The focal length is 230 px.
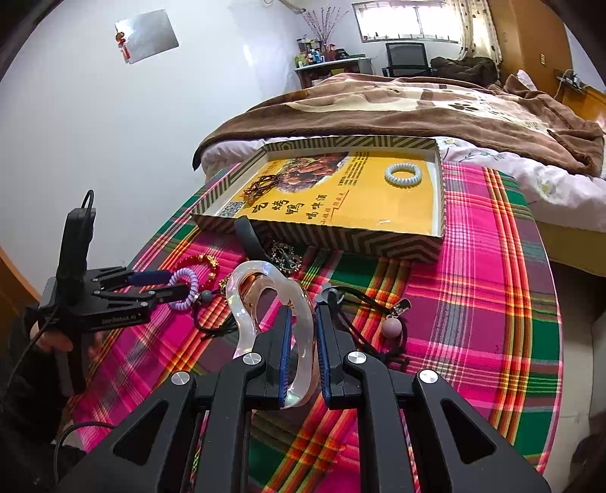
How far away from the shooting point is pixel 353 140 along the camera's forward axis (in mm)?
359

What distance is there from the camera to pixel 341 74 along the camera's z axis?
1411 mm

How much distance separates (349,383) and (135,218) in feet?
4.888

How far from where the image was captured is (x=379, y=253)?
0.690ft

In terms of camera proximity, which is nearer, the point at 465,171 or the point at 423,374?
the point at 423,374

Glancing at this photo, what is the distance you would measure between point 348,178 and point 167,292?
0.905 feet

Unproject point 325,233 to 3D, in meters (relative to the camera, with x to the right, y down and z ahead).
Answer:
(0.023, -0.020, 0.218)

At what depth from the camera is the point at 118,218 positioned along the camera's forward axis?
1030 millimetres

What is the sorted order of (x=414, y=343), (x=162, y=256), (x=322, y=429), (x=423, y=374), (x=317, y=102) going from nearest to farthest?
(x=423, y=374)
(x=322, y=429)
(x=414, y=343)
(x=162, y=256)
(x=317, y=102)

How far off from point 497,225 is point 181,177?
1.610m

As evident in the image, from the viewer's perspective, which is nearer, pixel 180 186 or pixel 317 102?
pixel 317 102

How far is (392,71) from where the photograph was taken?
1.722m

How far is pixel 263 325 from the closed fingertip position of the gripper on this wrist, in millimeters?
80

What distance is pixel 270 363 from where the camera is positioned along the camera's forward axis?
0.075 meters

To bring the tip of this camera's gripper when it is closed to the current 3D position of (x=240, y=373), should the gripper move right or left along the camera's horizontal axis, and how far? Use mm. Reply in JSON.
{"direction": "left", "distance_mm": 21}

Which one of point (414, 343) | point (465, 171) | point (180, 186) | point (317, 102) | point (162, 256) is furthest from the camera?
point (180, 186)

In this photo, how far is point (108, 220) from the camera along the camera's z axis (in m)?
0.974

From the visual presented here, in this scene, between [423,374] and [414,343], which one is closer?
[423,374]

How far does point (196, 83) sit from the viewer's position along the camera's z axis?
1.184 metres

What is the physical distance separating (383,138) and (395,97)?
0.720 m

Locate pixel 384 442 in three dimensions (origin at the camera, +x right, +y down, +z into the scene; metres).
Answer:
(0.020, 0.045, 0.039)

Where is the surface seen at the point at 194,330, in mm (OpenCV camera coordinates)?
(-108, 77, 211)

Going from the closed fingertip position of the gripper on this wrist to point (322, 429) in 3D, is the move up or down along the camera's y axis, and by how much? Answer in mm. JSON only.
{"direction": "down", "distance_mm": 81}

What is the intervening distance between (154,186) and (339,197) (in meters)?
1.361

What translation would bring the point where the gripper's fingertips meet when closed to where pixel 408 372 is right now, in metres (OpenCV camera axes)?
(0.074, 0.047, 0.007)

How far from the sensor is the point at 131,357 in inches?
7.90

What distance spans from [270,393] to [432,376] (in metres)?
0.053
